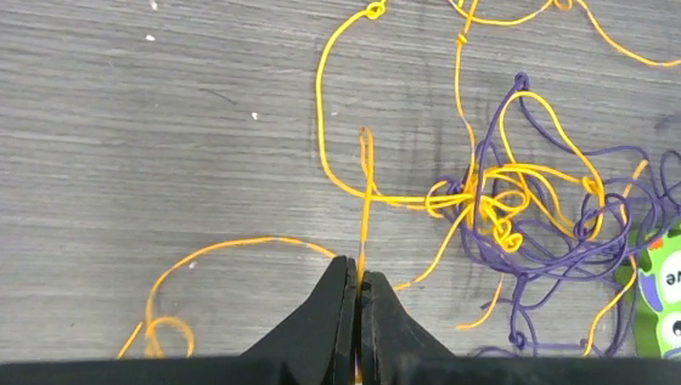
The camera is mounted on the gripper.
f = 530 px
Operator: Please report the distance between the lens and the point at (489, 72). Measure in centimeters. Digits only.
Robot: 26.4
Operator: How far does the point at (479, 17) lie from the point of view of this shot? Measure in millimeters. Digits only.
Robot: 264
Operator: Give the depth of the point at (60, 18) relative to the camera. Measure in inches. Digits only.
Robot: 9.1
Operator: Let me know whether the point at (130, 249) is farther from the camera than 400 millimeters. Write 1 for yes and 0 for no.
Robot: 0
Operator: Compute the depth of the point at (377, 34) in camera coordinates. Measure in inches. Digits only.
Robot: 10.0
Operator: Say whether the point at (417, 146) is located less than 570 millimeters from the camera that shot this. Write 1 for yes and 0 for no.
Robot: 1
